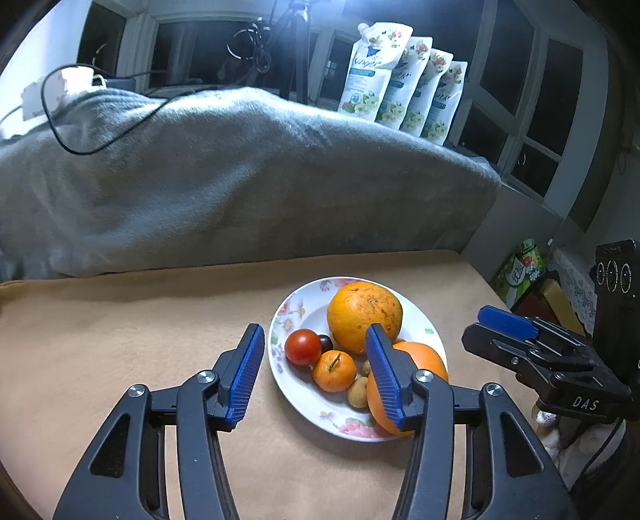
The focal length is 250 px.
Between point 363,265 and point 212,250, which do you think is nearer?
point 212,250

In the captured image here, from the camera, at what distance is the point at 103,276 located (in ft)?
0.684

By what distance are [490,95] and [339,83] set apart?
3.185 ft

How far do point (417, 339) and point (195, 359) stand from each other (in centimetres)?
22.4

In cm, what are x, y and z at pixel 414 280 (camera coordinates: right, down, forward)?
(14.5, 2.1, 34.0)

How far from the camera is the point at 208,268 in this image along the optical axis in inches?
9.97

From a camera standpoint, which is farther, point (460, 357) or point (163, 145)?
point (460, 357)

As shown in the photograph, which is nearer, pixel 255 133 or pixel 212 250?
pixel 255 133

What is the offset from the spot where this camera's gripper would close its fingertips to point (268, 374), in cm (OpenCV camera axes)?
(-4.1, 6.0, 6.9)

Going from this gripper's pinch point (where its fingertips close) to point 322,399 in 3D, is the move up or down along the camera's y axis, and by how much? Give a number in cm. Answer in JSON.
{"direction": "down", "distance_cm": 7.4}

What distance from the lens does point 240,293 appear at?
257 millimetres

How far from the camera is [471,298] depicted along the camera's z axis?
34.3cm

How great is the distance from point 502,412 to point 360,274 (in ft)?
0.886

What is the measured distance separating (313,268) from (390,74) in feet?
1.205

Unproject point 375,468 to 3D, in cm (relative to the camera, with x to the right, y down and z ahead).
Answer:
(4.9, 16.5, 14.6)

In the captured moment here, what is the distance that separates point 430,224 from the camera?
35.8 centimetres

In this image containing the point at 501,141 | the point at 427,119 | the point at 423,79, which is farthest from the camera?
the point at 501,141

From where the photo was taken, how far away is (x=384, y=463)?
150 millimetres

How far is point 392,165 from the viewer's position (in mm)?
260

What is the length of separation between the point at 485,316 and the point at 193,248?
0.279m

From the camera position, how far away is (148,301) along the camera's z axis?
21.7 cm

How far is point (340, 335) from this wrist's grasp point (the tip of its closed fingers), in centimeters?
8.8

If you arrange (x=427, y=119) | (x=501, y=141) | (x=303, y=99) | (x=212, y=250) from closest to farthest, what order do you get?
1. (x=212, y=250)
2. (x=303, y=99)
3. (x=427, y=119)
4. (x=501, y=141)

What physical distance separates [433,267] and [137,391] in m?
0.410

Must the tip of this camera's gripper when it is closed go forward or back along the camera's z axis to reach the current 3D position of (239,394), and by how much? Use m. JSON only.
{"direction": "back", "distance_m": 0.056}

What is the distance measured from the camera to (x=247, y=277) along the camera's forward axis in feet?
0.877

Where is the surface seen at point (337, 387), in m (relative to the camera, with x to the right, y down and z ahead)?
(0.018, 0.098, 0.182)
